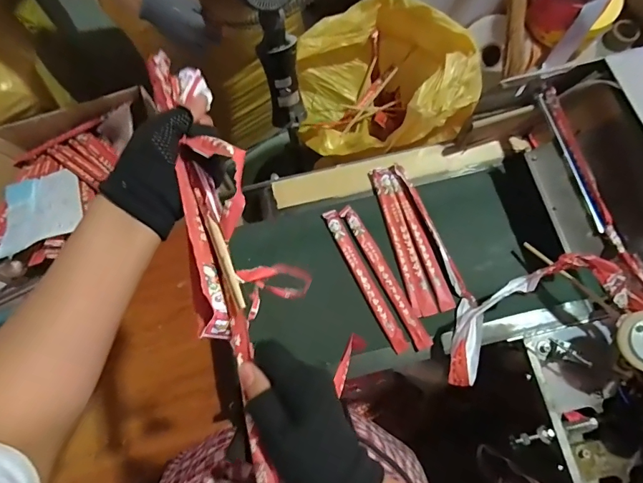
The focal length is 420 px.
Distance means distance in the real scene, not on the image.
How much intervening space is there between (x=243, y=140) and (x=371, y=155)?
629mm

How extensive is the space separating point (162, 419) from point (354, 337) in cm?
52.3

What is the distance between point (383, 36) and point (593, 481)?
957mm

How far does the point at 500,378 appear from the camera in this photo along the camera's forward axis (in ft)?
3.71

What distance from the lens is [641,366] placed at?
62.7 cm

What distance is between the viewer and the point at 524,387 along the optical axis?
1.07 metres

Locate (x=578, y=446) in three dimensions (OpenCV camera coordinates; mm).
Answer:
(430, 341, 696)

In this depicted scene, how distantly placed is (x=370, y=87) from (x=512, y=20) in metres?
0.58

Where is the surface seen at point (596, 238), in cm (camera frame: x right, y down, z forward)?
(47.1, -0.4, 71.4)

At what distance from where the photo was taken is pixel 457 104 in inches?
32.67

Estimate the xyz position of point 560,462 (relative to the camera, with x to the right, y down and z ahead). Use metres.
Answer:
(0.396, 0.366, 0.692)

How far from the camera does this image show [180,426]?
0.85 meters

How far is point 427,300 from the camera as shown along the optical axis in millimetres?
786

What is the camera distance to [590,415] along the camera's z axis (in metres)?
0.71

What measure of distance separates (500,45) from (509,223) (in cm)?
89.1

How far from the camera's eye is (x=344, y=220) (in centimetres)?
82.6

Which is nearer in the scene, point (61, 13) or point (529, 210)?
point (529, 210)

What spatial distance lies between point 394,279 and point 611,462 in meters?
0.46

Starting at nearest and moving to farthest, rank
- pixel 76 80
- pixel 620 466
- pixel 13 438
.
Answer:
pixel 13 438, pixel 620 466, pixel 76 80

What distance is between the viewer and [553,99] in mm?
772

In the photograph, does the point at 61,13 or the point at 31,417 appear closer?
the point at 31,417

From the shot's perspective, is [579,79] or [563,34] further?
[563,34]

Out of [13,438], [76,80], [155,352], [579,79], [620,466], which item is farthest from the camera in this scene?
[76,80]
